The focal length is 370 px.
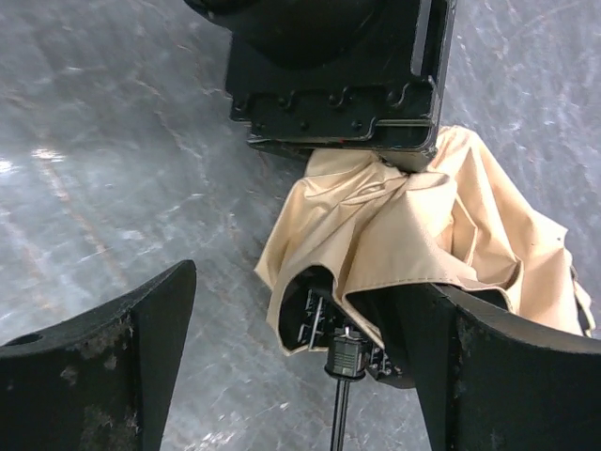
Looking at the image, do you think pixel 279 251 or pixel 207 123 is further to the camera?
pixel 207 123

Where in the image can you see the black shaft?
(337, 417)

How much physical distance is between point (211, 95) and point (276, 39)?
9.1 centimetres

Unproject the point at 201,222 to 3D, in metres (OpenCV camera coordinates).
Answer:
(-0.050, -0.002, 0.189)

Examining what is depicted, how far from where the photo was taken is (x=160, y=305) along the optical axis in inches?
4.44

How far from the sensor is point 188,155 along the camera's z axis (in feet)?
0.610

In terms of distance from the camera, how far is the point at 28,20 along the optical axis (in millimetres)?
157

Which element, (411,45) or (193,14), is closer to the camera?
(411,45)

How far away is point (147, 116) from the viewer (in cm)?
17.7

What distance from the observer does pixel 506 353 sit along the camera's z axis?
0.071 m

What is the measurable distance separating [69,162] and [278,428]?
17.8 cm

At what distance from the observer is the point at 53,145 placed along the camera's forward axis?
16.2cm

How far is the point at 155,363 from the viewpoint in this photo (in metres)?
0.108

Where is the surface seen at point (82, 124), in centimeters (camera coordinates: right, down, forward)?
(-9.9, -4.7, 16.6)

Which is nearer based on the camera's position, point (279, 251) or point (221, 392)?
point (279, 251)

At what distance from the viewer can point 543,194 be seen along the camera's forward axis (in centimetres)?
30.1

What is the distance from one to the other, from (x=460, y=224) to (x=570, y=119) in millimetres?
219

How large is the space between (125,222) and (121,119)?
0.048 metres
